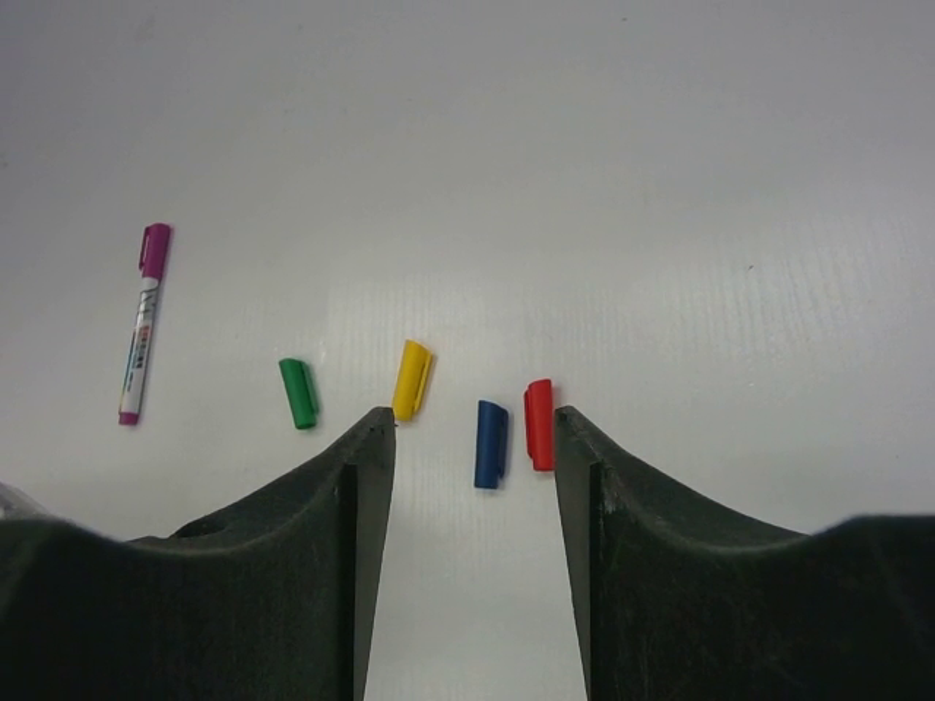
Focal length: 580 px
With y pointing up, when moving the mouse from the purple cap at (157, 234) to the red cap at (536, 397), is the vertical offset positive or negative?
1. negative
2. positive
-> 1
If the green cap at (297, 376) and the red cap at (536, 397) traded places in a tray, with the green cap at (297, 376) moving to where the red cap at (536, 397) is, which way in the image would the green cap at (297, 376) move, left or right?
1. left
2. right
-> 2
Would choosing the red cap at (536, 397) be an error if the request was for whichever of the red cap at (536, 397) and the purple cap at (157, 234) is further left in the image?
1. yes
2. no
-> 1
Does hugging the right side of the frame give less or more clearance from the green cap at (297, 376) than hugging the left side?
1. more
2. less
-> 1
To pass between the yellow cap at (417, 357) and the purple cap at (157, 234) without going around either, which side of the purple cap at (157, 234) should the fingers skim past, left or right?
1. right
2. left
-> 1
